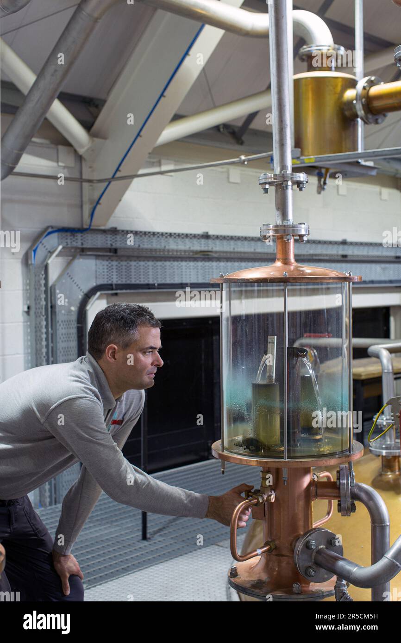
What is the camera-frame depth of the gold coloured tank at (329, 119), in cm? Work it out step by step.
Edges: (325, 71), (325, 155)
Physical span across the view ≈ 32.1 cm
Span in pixels = 155 − 71 = 84 px
Focal length ≈ 630 px
Depth = focal length × physical span ÷ span in pixels = 630 × 32.1 ÷ 84 = 240.8 cm
